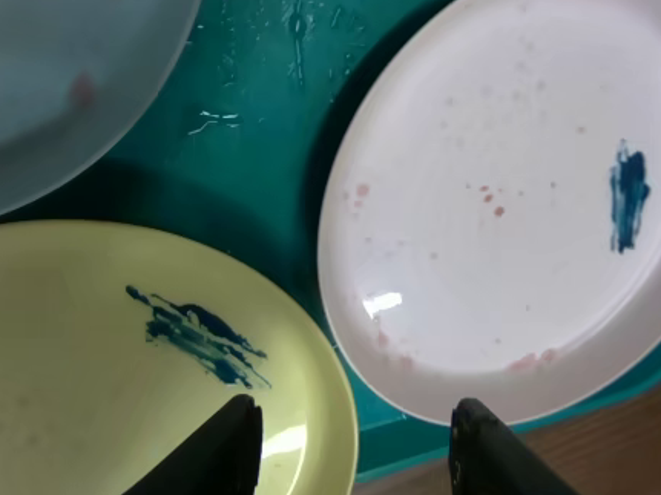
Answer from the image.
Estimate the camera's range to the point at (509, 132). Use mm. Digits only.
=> 183
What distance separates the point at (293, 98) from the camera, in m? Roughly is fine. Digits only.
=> 0.16
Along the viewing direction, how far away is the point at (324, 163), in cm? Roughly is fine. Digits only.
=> 17
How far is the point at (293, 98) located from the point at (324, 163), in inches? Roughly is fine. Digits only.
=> 1
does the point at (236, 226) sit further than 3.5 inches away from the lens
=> yes
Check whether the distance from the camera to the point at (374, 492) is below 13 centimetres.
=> no
